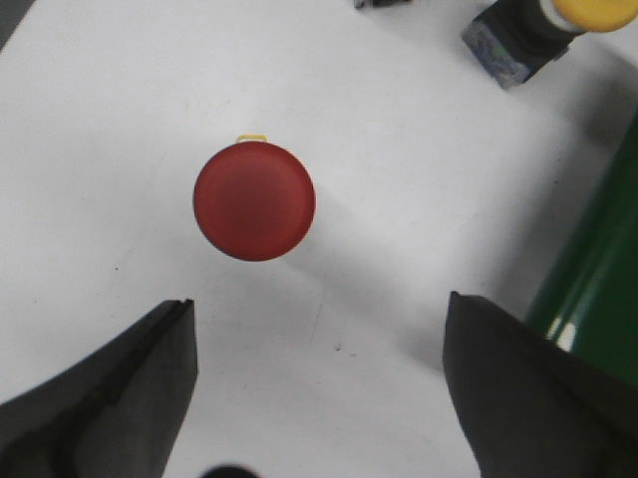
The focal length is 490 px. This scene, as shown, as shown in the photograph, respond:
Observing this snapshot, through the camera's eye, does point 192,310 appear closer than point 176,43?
Yes

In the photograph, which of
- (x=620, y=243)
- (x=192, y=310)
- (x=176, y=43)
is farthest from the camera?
(x=176, y=43)

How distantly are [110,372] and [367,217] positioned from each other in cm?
16.7

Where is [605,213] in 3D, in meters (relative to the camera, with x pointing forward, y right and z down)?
(0.176, 0.102, -0.001)

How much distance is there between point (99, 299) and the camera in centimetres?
22.2

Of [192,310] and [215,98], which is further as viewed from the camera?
[215,98]

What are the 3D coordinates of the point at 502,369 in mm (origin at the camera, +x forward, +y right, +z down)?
(94, 35, 29)

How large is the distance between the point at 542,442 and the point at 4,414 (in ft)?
0.262

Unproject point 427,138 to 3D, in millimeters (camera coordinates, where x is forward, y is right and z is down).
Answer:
(237, 52, -38)

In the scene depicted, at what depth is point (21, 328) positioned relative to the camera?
219 mm

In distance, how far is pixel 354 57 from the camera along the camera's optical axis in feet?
0.769

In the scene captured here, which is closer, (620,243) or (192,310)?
(192,310)

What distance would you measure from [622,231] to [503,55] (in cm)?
9.5

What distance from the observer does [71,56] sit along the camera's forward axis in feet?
0.727

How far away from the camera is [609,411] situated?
0.068 metres

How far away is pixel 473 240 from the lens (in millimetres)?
239

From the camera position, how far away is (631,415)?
67mm

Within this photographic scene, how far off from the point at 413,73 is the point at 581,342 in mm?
139

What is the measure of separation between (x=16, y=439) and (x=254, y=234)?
0.097 metres

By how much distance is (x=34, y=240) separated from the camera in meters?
0.219

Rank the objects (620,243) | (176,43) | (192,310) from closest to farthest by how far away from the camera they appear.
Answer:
(192,310) < (620,243) < (176,43)

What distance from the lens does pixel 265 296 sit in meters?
0.229

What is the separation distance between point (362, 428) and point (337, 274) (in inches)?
2.91
